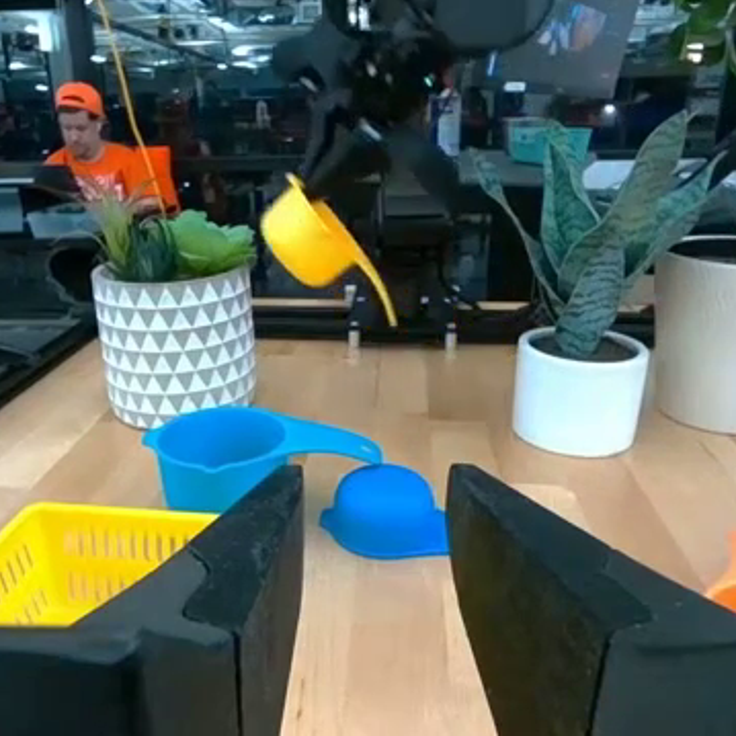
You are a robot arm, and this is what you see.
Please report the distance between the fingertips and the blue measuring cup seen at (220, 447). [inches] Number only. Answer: 14.1
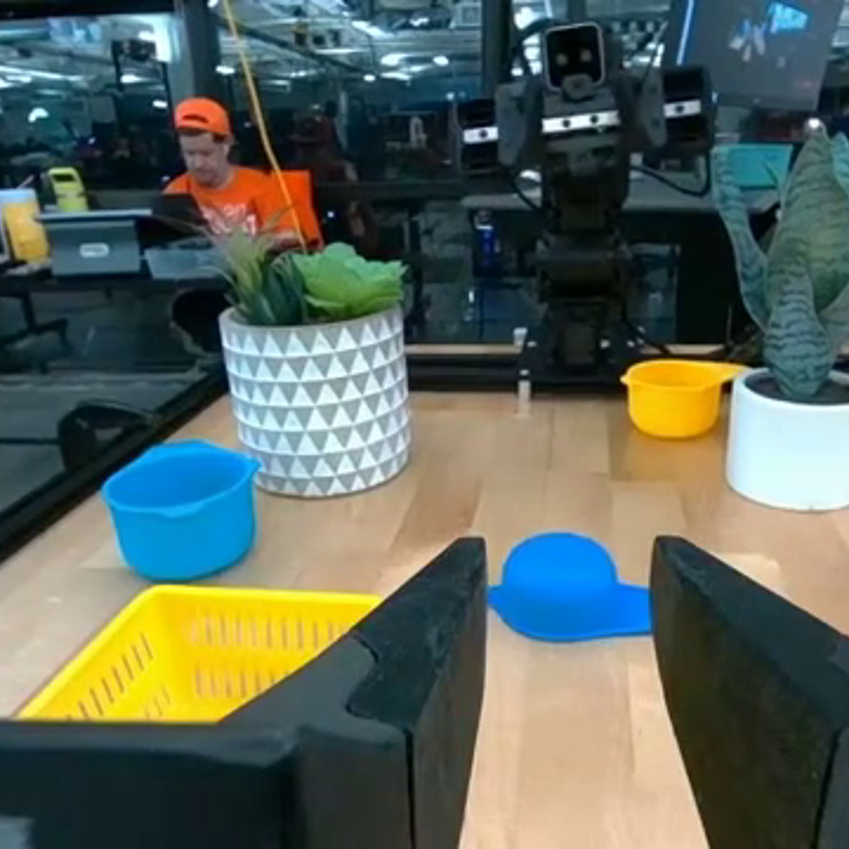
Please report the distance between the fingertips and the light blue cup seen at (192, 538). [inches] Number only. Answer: 14.8
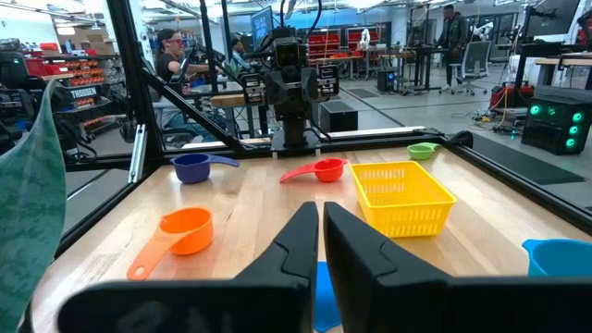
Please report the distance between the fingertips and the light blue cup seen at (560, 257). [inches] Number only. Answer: 12.5
